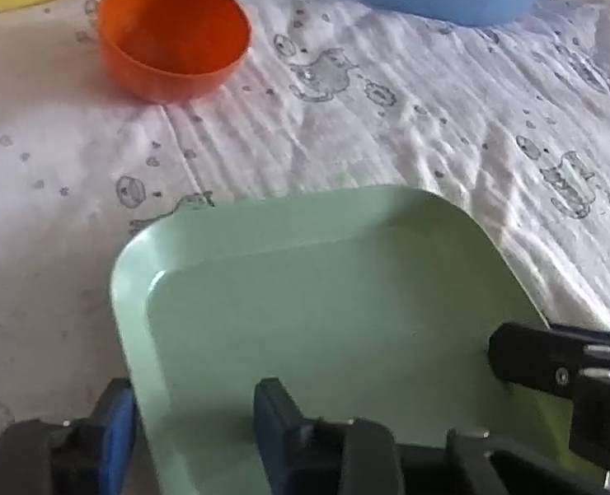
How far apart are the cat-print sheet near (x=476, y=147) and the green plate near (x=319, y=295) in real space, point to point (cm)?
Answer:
roughly 12.7 cm
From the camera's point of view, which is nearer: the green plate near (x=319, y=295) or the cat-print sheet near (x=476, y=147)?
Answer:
It's the green plate.
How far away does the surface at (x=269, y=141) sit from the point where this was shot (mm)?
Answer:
It's 251 mm away.
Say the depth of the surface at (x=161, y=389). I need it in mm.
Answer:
Roughly 163 mm.
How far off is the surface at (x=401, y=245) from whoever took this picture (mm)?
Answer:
It's about 215 mm away.
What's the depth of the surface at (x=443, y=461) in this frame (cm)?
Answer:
The surface at (x=443, y=461) sits about 9.9 cm away.
